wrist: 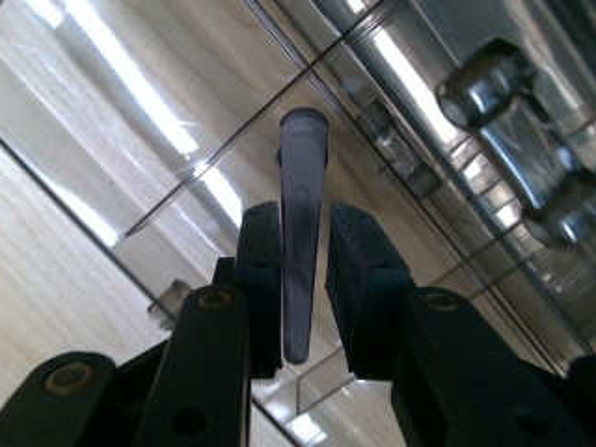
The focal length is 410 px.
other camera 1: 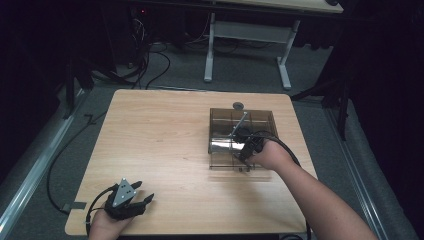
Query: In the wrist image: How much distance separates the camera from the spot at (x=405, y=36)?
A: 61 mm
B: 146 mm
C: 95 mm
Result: B
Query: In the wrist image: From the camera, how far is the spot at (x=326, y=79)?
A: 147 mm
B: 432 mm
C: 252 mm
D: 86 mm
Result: A
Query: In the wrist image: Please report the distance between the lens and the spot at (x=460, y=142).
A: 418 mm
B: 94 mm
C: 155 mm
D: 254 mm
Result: C
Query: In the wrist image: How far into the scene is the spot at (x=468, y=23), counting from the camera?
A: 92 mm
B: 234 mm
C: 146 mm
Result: C
